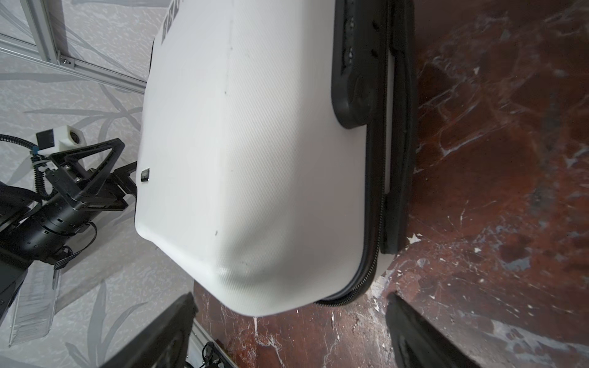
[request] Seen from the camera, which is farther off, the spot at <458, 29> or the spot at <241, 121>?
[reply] The spot at <458, 29>
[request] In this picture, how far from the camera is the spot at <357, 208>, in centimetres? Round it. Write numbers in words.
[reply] Fourteen centimetres
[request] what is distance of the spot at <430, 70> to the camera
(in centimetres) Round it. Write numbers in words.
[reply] Twenty-three centimetres
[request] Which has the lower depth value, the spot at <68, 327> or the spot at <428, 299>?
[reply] The spot at <428, 299>
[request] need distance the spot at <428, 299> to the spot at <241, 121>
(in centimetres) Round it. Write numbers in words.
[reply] Twenty-five centimetres
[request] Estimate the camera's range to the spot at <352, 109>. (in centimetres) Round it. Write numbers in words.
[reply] Eleven centimetres
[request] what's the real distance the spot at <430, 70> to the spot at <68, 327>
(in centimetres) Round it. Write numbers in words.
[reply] Ninety-seven centimetres
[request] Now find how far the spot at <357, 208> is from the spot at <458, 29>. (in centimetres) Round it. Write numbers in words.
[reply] Twenty-two centimetres
